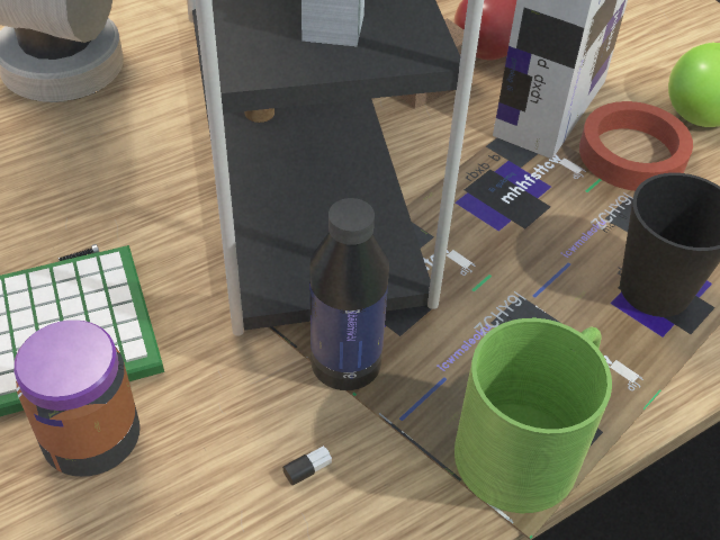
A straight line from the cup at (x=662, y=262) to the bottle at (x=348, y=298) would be 10.0 inches long.
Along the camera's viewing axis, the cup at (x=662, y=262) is 28.5 inches out.
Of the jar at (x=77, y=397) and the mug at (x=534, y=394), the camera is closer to the jar.
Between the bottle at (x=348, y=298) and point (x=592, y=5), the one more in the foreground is the bottle at (x=348, y=298).
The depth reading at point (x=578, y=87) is 34.3 inches.
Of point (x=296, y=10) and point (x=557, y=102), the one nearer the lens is point (x=296, y=10).
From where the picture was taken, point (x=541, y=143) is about 35.2 inches away.
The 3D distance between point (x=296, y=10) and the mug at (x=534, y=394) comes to 12.7 inches.
